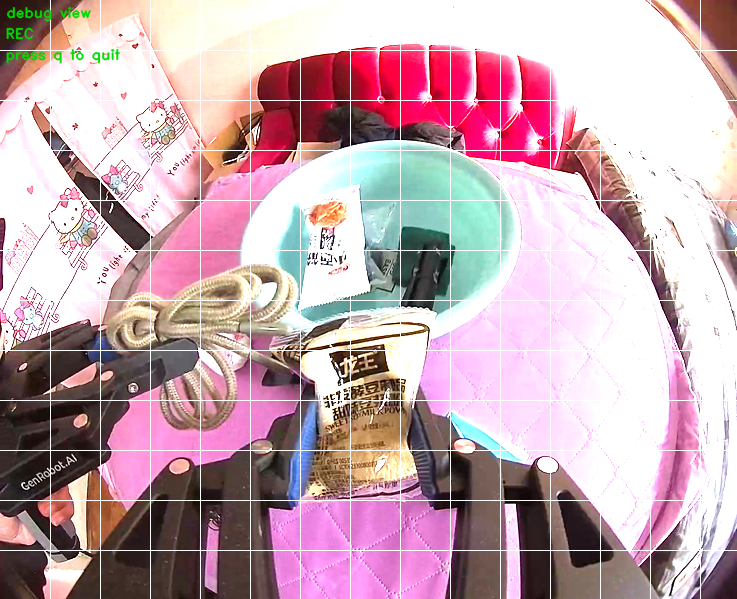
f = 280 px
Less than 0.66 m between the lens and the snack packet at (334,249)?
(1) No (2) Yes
2
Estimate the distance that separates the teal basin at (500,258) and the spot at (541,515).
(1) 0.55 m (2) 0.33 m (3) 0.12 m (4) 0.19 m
4
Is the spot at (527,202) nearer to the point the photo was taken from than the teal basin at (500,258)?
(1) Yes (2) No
2
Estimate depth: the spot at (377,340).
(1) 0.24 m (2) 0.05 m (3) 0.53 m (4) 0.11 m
4
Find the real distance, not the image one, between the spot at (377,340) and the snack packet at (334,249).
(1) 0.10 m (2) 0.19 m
2
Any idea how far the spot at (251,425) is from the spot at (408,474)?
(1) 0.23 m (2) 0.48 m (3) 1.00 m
1
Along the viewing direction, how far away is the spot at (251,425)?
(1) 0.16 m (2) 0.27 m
2
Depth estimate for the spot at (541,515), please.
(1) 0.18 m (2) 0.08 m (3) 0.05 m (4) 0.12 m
3
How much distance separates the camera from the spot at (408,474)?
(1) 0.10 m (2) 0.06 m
1
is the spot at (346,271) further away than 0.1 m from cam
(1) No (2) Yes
2
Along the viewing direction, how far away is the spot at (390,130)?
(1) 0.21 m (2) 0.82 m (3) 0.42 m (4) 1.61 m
2
